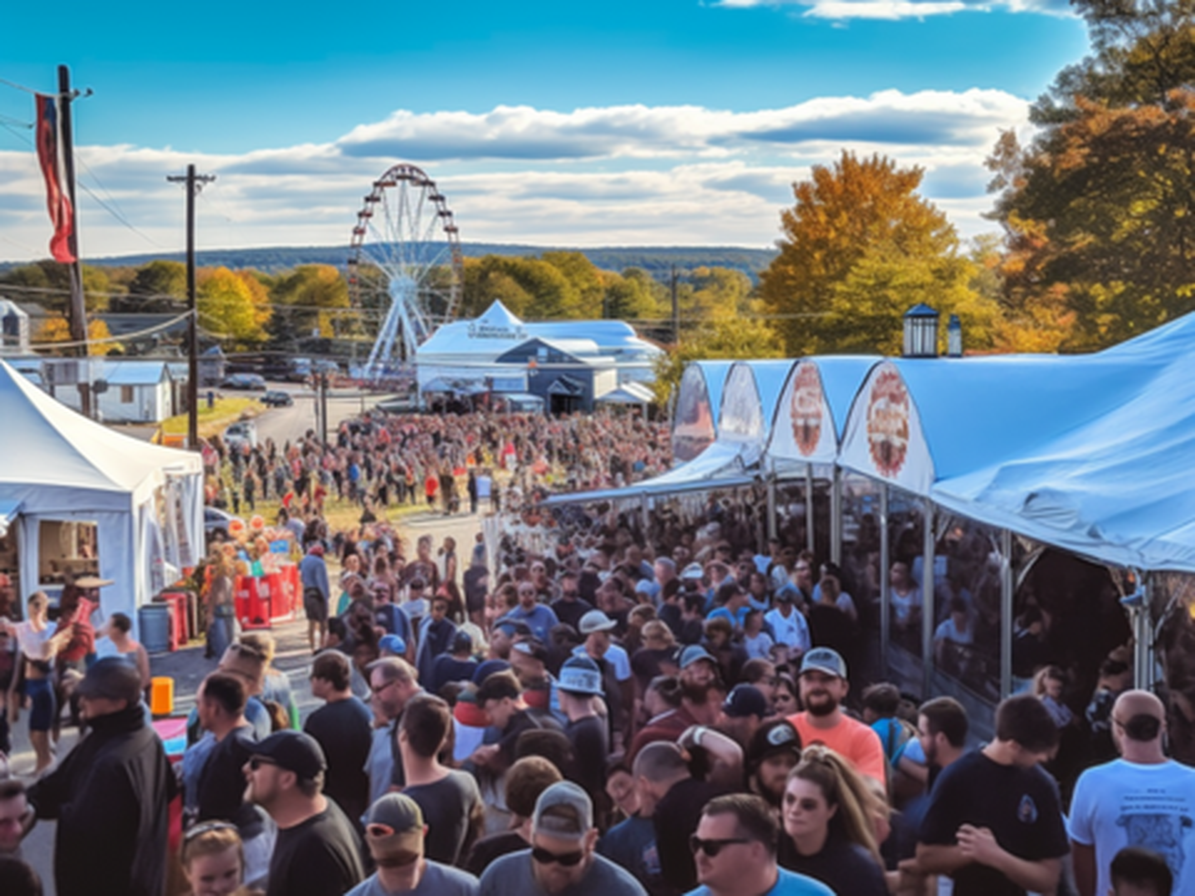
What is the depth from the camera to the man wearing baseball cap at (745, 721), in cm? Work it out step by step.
Edge pixels: (758, 687), (729, 735)
Real size across the view: about 22.4 cm
Size in the image = sqrt((758 - 729)^2 + (735 - 687)^2) = 56 px
Focal length: about 1290 px
Depth = focal length * real size / size in the image = 1290 * 22.4 / 56 = 516.0 cm
